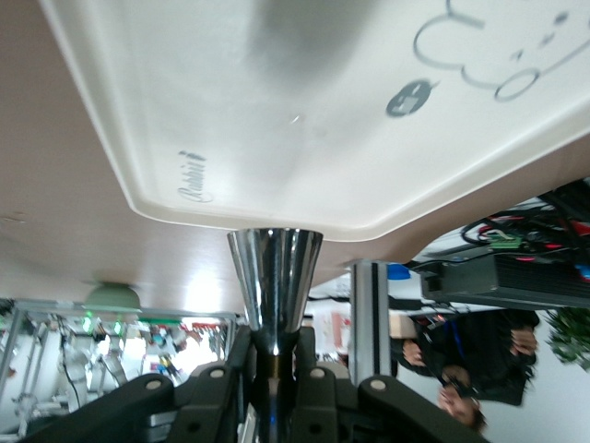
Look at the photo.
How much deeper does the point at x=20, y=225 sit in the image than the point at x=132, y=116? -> The range offset of the point at x=20, y=225 beyond the point at x=132, y=116 is 20.7 cm.
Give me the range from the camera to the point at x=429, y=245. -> From the viewpoint of this photo, the point at x=429, y=245 is 40.7 cm away.
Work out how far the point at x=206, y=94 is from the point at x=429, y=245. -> The vector from the point at x=206, y=94 to the point at x=429, y=245 has a length of 31.9 cm.
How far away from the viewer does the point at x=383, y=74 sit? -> The estimated depth of the point at x=383, y=74 from the camera is 14.9 cm.
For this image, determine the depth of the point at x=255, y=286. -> The depth of the point at x=255, y=286 is 14.0 cm.
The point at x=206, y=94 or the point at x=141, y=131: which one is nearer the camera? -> Of the point at x=206, y=94 and the point at x=141, y=131, the camera is closer to the point at x=206, y=94.
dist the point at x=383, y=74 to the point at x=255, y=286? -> Measured point to point, the point at x=383, y=74 and the point at x=255, y=286 are 10.2 cm apart.
